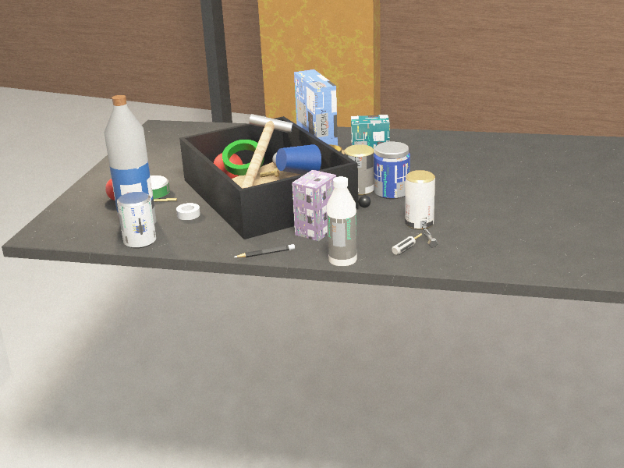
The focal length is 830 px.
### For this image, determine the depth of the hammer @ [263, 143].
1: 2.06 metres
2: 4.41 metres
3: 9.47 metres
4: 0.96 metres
1

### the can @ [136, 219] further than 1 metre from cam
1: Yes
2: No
1

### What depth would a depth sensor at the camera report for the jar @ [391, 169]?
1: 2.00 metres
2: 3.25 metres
1

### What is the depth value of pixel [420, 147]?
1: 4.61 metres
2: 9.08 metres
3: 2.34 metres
3

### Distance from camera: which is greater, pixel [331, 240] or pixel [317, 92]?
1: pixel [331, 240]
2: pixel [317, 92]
2

